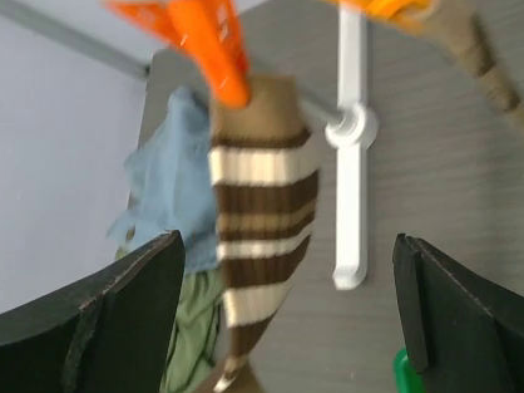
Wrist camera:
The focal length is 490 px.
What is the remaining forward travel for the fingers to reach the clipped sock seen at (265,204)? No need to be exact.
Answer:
0.05 m
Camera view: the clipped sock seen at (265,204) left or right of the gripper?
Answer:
left
